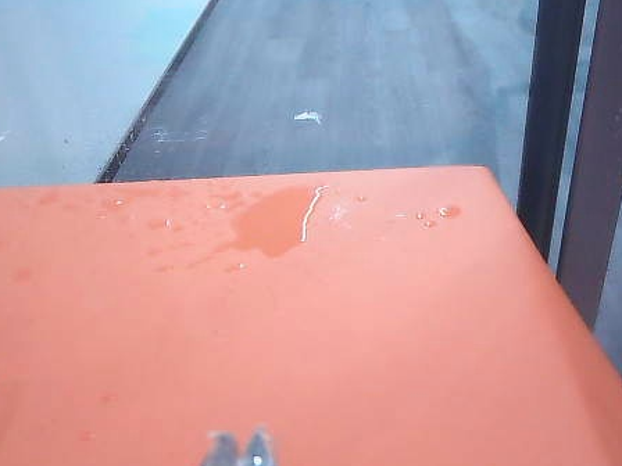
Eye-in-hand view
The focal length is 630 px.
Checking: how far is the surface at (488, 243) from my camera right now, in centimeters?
40.8cm
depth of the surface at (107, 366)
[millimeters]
352mm
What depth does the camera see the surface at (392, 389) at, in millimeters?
323mm
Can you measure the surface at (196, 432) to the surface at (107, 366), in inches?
2.8in
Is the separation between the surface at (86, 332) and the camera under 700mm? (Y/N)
Y
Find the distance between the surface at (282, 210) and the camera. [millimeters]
460mm
